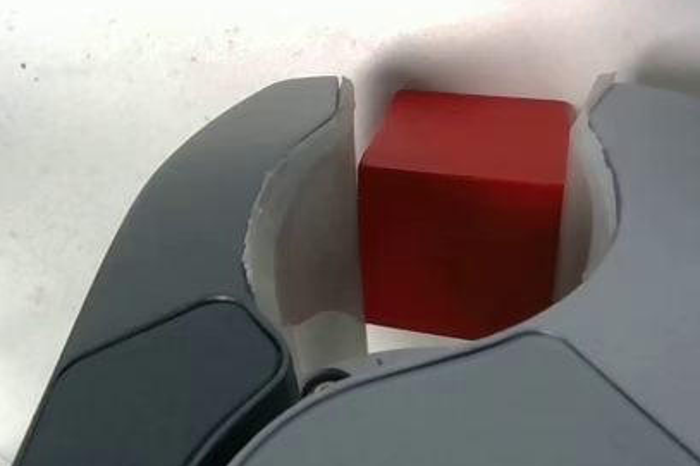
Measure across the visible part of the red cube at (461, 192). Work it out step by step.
Real size ≈ 5.3 cm
Edge pixels: (451, 335), (469, 95)
Size in the image = √((469 − 451)² + (335 − 95)²) = 241 px
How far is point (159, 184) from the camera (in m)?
0.094
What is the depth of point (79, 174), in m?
0.202
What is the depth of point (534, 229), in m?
0.120
